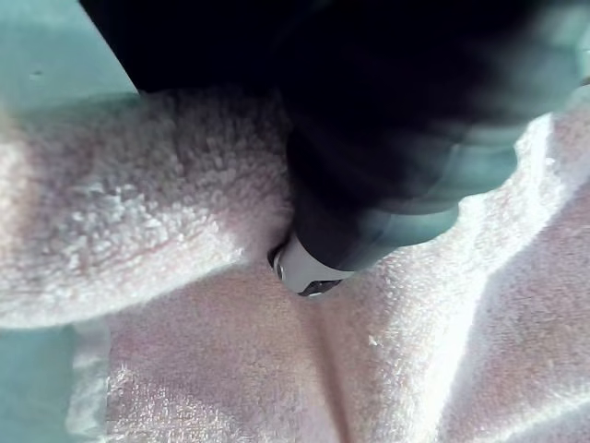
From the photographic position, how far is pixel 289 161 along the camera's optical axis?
0.269 ft

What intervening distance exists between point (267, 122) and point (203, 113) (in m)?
0.020

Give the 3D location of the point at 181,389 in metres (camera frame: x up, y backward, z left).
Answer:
(-0.077, -0.136, 0.059)

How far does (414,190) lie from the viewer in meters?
0.065

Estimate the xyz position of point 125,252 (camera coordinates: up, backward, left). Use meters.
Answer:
(-0.007, -0.095, 0.060)

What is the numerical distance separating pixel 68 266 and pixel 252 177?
68 millimetres

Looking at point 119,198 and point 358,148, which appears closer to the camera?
point 358,148

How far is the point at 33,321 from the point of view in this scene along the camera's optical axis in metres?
0.100

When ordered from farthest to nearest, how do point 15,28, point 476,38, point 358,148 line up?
1. point 15,28
2. point 358,148
3. point 476,38

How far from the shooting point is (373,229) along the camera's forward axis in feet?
0.245

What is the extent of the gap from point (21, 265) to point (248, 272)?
0.081 m

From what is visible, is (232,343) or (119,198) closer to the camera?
(119,198)

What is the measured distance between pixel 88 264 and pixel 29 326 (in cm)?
3.7

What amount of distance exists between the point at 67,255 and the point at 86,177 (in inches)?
1.06

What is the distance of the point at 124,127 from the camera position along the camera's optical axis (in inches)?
3.37

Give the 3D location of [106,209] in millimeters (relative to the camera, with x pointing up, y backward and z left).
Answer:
(7, -91, 63)

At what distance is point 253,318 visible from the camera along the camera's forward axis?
0.141 metres

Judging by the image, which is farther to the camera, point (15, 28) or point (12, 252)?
point (15, 28)

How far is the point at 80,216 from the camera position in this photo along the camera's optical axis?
0.091 metres

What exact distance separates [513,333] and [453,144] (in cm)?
11.0

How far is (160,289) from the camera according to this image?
0.357ft

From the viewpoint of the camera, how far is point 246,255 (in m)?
0.106

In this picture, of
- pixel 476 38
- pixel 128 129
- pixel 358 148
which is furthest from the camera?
pixel 128 129
